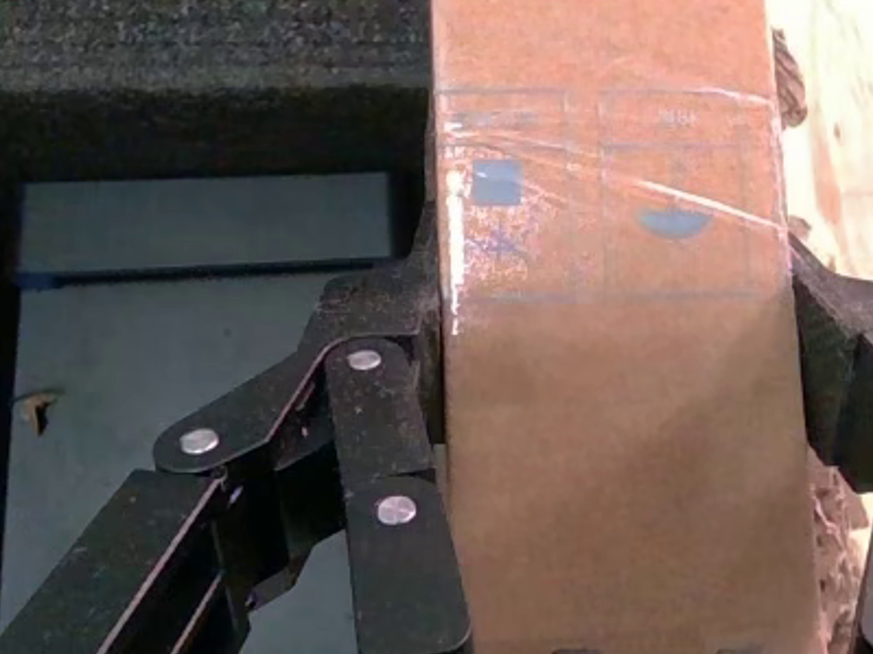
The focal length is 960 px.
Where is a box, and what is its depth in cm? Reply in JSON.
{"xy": [611, 351], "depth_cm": 13.7}
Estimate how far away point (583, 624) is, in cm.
13.1
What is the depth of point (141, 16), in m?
0.340
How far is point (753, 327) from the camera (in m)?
0.140
